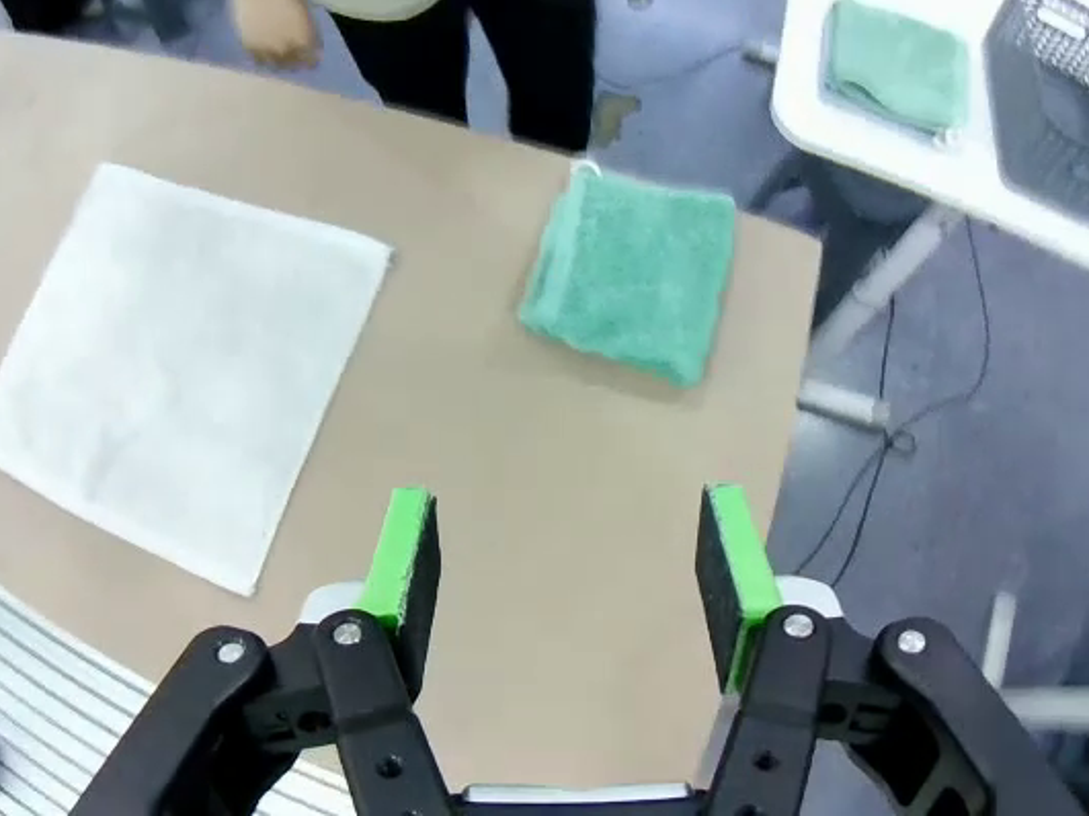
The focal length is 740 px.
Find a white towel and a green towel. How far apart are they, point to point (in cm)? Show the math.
White towel: at (179, 365), depth ≈ 62.2 cm
Green towel: at (630, 271), depth ≈ 65.8 cm
Offset in the image plane ≈ 41.8 cm
Depth offset = 65.8 - 62.2 = 3.6 cm
Distance = √(offset in the image plane² + depth offset²) = √(41.8² + 3.6²) = 42.0 cm
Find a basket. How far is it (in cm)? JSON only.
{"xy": [1081, 101], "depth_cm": 82.7}
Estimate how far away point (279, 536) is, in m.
0.569
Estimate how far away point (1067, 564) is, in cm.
142.1
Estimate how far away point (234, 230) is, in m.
0.679
